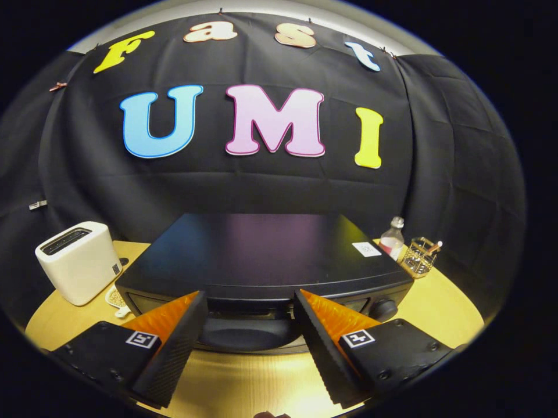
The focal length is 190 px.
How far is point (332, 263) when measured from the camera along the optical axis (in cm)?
20.3

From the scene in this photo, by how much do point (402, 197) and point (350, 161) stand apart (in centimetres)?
42.5

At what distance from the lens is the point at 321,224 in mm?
323

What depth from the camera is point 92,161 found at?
460 mm

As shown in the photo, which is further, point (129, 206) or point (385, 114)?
point (385, 114)

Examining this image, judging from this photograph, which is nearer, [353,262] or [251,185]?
[353,262]

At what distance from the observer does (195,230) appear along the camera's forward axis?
27.0 centimetres

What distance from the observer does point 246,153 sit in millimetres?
628

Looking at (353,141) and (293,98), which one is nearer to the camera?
(293,98)

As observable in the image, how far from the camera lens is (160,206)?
23.89 inches

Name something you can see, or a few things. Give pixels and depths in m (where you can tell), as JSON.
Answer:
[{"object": "small white label", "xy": [366, 248], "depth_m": 0.239}, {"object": "wire-mesh holder", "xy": [421, 255]}, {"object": "toaster oven", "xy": [256, 255], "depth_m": 0.214}, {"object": "round wooden table", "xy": [442, 302]}, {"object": "white slot toaster", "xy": [77, 262]}, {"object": "small clear bottle", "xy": [393, 238]}]

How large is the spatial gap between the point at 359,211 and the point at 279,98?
0.630m

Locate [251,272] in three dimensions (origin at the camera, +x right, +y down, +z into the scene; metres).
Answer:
(-0.026, 0.073, 0.179)

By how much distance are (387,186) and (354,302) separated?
2.751 ft

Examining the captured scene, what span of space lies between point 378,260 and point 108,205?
2.867 ft

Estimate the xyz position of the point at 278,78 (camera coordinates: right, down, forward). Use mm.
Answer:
(23, -572, 563)

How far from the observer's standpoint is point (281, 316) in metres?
0.150

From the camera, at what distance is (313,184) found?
72.1 centimetres
